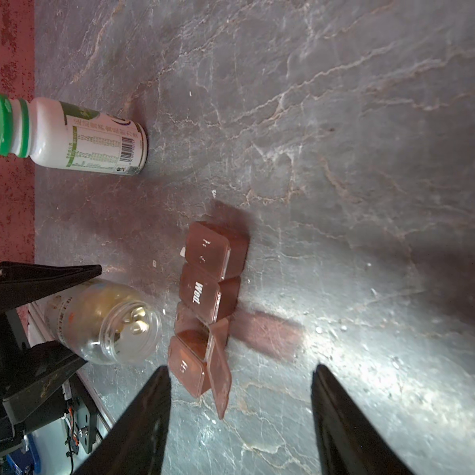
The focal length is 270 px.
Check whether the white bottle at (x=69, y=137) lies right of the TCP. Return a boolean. False
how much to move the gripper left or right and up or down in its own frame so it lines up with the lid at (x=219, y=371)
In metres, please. Left: 0.009 m; down: 0.052 m
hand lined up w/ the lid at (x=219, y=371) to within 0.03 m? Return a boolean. False
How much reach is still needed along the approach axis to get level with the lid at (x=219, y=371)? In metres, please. 0.043 m
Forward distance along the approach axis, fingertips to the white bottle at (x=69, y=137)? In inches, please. 6.1 in
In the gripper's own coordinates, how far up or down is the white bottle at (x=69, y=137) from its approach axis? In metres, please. Up: 0.055 m
